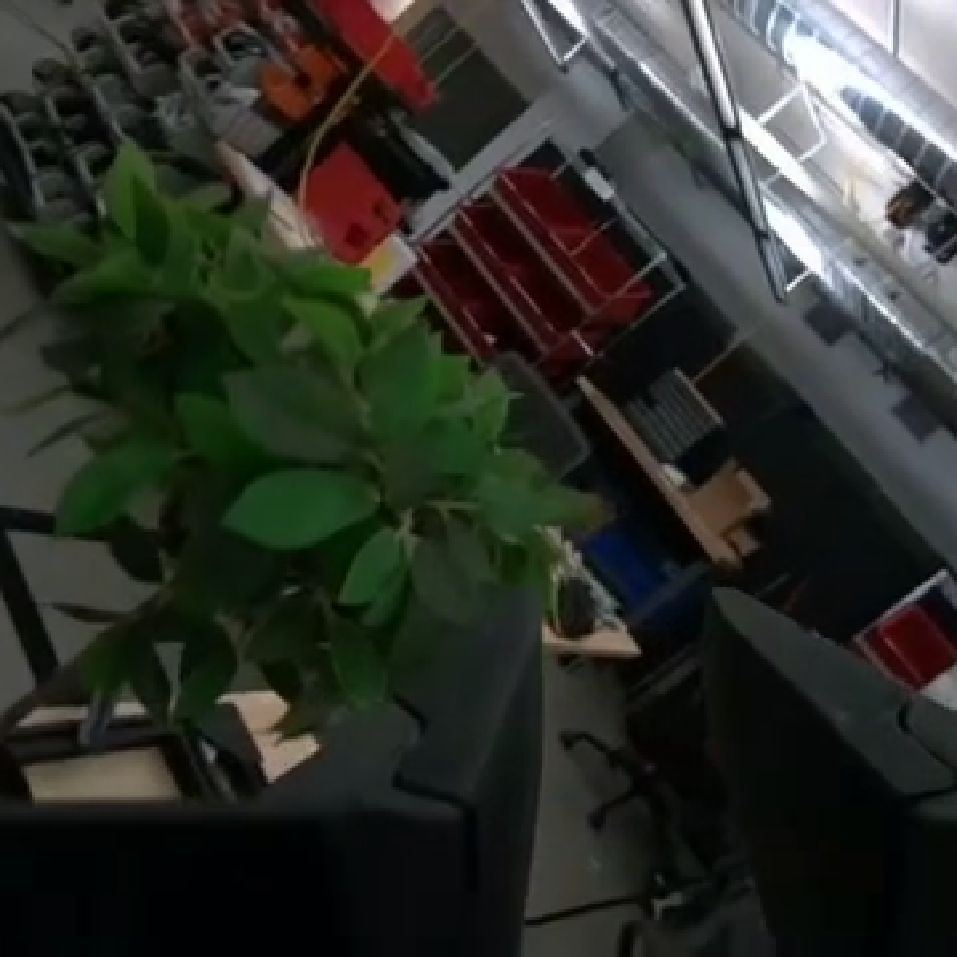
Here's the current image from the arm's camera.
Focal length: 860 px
- In the photo, does the plant at pixel [304, 490] appear to the left of the hand? Reply YES or NO.
= YES
- Approach-axis distance from fingertips to the plant at pixel [304, 490], please. I need it in mm.
= 148
